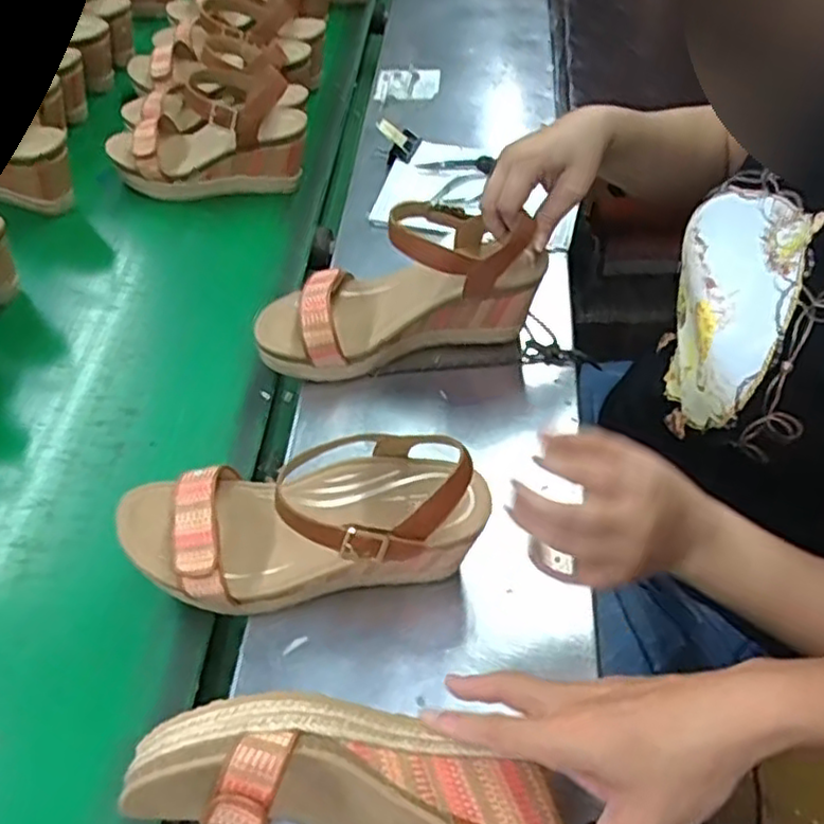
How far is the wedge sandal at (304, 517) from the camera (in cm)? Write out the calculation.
Endpoints: (124, 553), (489, 487)
Real span ≈ 25.4 cm
Apparent span = √((489 − 124)² + (553 − 487)²) = 371 px
Focal length ≈ 730 px
Distance from the camera = focal length × real span ÷ apparent span = 730 × 25.4 ÷ 371 = 50.0 cm
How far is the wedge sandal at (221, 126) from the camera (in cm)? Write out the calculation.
Endpoints: (105, 142), (305, 138)
Real span ≈ 23.0 cm
Apparent span = √((305 − 105)² + (142 − 138)²) = 200 px
Distance from the camera = focal length × real span ÷ apparent span = 730 × 23.0 ÷ 200 = 84.0 cm
